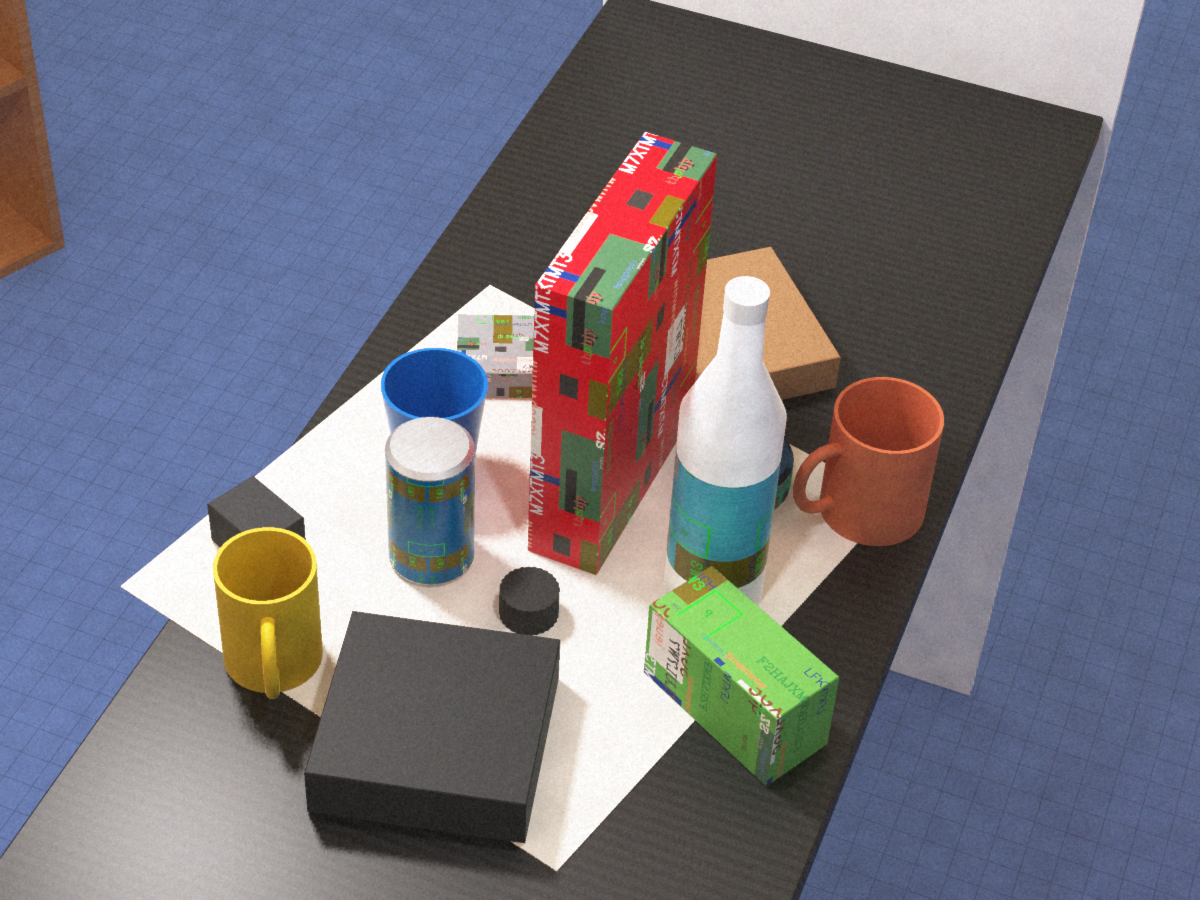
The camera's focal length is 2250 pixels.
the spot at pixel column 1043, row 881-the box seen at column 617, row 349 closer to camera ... The box seen at column 617, row 349.
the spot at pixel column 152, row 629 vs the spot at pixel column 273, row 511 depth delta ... 1.12 m.
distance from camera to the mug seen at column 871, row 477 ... 1.71 m.
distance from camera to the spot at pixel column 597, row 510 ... 1.68 m.
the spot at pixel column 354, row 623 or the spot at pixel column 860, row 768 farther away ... The spot at pixel column 860, row 768.
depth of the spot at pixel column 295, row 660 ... 1.62 m.
